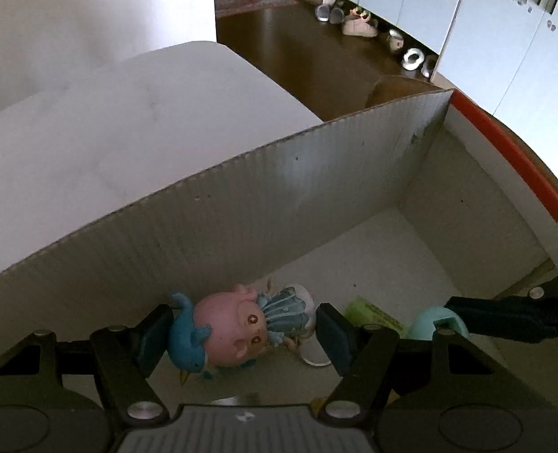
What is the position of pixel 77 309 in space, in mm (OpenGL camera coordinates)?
(-86, -36, -123)

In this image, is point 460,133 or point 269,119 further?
point 269,119

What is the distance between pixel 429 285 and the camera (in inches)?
8.31

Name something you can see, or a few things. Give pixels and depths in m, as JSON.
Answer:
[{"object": "white cardboard box", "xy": [230, 219], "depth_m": 0.147}, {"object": "pink-headed doll figurine", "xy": [235, 336], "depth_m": 0.113}, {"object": "white table", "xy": [77, 156], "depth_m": 0.254}]

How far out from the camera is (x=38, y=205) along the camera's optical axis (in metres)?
0.225

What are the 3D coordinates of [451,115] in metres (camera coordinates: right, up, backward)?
(0.099, 0.063, -0.166)

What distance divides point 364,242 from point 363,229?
10 mm

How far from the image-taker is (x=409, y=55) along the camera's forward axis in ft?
5.334

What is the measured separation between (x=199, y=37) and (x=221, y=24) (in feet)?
3.379

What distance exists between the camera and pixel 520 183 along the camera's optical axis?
0.134m

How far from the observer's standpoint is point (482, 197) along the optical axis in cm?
16.3

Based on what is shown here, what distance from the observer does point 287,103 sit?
0.307 meters

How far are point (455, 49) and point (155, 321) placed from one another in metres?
1.873

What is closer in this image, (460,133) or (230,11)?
(460,133)

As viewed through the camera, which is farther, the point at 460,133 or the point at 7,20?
the point at 7,20

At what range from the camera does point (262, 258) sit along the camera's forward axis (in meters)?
0.187

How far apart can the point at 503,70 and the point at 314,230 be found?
1.664 metres

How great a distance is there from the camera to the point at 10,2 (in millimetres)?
498
